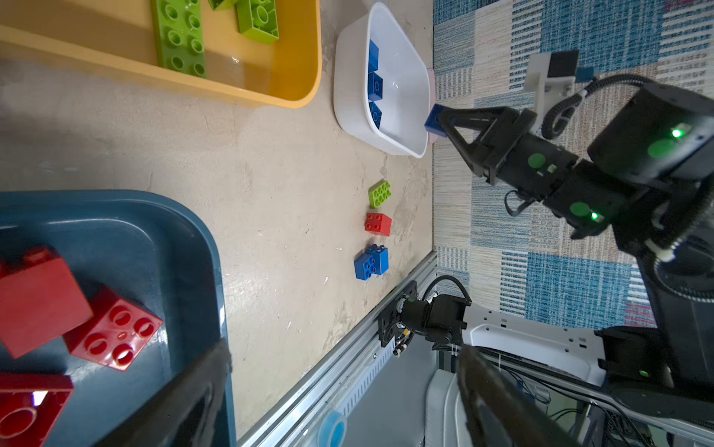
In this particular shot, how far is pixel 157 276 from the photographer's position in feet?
0.63

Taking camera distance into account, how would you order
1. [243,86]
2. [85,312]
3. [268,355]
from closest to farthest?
[85,312] → [243,86] → [268,355]

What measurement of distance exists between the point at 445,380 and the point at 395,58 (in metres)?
0.85

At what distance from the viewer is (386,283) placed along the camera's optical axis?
526mm

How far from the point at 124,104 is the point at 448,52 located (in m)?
0.79

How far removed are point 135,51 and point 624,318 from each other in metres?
0.94

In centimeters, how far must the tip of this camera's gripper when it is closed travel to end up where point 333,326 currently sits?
30.4

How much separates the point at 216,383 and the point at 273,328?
213 mm

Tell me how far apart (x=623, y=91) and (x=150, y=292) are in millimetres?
873

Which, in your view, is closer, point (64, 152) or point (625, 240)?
point (64, 152)

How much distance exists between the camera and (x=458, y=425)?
743 millimetres

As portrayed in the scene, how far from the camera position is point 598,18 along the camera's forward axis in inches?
21.26

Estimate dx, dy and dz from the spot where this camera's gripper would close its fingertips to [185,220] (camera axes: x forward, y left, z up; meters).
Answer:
(0.057, 0.099, 0.049)

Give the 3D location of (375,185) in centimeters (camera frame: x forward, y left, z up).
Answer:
(46.6, -5.2, 5.6)

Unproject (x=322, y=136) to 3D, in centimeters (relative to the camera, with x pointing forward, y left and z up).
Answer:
(33.9, 3.3, 10.4)

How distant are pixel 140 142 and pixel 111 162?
0.02m

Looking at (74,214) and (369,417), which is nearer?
(74,214)

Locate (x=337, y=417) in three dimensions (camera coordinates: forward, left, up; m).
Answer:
(0.379, 0.013, -0.284)

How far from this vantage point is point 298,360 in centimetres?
32.2

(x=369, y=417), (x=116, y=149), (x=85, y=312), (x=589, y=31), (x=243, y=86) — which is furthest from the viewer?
(x=589, y=31)

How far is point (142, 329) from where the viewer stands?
160mm

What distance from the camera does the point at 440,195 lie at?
0.78m

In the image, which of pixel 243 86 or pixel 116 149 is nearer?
pixel 116 149

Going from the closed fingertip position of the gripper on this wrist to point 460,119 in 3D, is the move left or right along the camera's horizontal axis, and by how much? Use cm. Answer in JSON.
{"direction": "right", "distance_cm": 14.7}

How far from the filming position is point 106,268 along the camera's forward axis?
0.17 m

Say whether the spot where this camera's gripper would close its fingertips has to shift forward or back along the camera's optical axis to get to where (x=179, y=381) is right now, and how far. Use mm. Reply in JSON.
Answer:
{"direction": "back", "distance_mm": 22}

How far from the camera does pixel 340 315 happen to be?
39.1 cm
